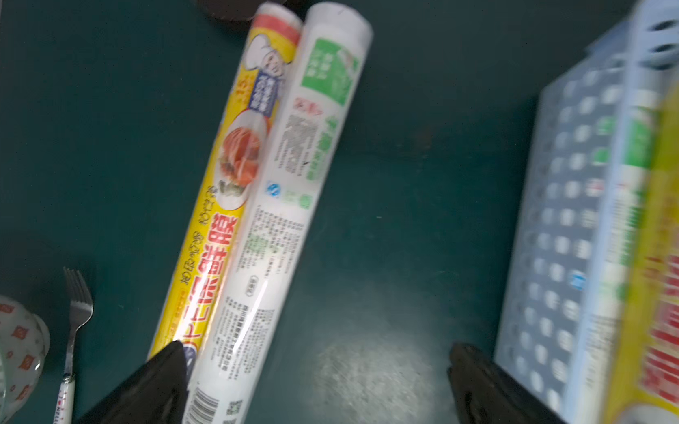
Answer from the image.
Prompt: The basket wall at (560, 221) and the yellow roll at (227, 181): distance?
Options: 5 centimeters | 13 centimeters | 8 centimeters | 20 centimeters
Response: 20 centimeters

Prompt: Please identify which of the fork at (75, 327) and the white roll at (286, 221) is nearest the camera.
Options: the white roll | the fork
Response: the white roll

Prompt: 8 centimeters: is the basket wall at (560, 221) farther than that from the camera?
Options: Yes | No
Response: Yes

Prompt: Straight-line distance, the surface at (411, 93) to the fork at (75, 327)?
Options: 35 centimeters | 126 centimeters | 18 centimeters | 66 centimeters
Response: 35 centimeters

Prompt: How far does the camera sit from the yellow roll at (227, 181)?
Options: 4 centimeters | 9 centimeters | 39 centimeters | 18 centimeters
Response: 18 centimeters

